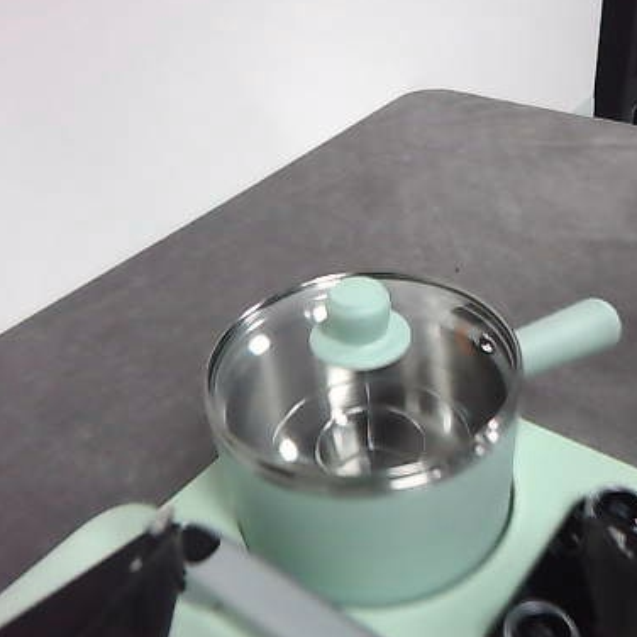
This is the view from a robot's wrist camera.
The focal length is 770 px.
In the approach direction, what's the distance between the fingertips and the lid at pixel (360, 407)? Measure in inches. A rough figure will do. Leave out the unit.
12

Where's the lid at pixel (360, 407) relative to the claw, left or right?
left

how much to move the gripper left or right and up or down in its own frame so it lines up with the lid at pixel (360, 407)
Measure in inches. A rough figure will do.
left: 1 and down: 4

